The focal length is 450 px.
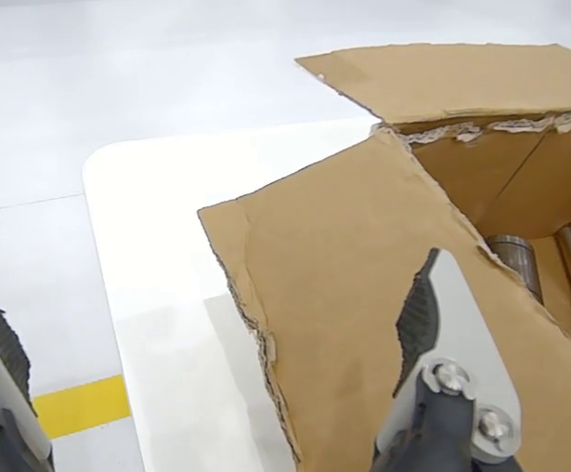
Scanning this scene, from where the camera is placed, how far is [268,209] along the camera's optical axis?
0.26 metres

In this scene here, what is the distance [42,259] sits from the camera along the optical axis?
3.524ft

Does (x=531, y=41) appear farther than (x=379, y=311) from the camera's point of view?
Yes

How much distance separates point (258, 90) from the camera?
5.970 feet

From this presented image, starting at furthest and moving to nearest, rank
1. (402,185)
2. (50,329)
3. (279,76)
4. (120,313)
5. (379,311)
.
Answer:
(279,76) > (50,329) > (120,313) > (402,185) > (379,311)

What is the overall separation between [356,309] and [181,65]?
1.85 m

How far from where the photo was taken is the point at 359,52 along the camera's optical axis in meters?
0.35

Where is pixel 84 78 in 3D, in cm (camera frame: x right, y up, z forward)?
(-77.8, 62.1, 162.6)

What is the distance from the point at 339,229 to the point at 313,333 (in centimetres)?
5.9

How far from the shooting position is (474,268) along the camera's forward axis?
21.9cm

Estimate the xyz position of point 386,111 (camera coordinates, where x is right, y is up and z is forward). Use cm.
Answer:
(6.2, 7.7, 28.9)

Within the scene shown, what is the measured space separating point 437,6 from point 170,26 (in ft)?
5.82

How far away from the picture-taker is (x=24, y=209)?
1160mm

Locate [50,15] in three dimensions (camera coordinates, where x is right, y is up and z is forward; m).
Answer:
(-1.098, 1.052, 1.914)

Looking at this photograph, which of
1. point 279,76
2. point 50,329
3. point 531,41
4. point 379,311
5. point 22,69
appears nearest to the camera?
point 379,311

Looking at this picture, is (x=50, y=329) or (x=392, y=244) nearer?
(x=392, y=244)

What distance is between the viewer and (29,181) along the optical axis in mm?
1225

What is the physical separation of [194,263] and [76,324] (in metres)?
0.78

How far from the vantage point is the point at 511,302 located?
0.682ft

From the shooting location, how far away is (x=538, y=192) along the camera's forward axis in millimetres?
414

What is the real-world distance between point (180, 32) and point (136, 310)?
203.2 cm

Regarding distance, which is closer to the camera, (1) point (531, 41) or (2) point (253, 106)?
(2) point (253, 106)

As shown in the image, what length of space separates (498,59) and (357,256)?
0.26 metres
